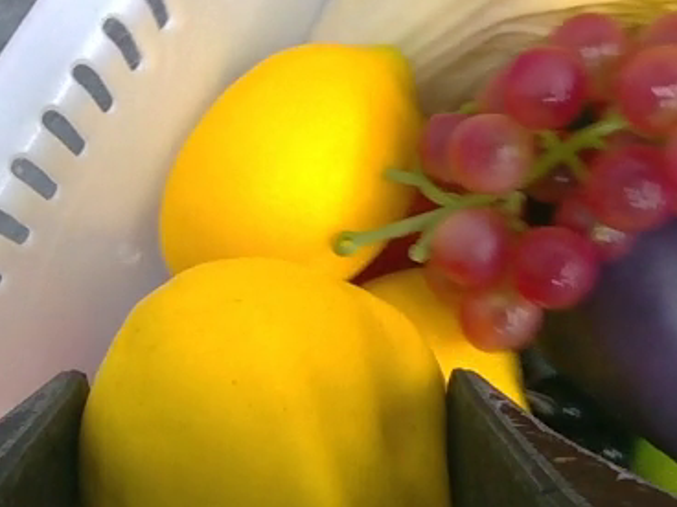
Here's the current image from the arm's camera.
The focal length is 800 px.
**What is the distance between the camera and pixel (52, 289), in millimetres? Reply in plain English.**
The distance between the lens and pixel (52, 289) is 191 millimetres.

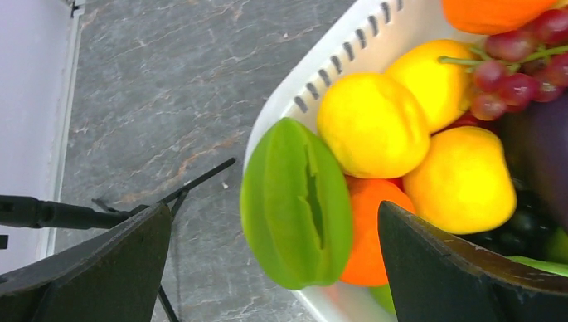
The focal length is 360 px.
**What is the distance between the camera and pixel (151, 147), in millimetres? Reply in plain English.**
The distance between the lens and pixel (151, 147) is 430 millimetres.

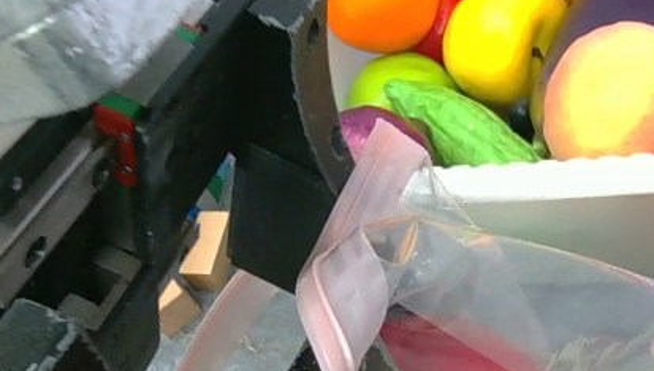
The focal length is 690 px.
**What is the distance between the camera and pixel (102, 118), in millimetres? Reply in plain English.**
The distance between the lens and pixel (102, 118) is 128 millimetres.

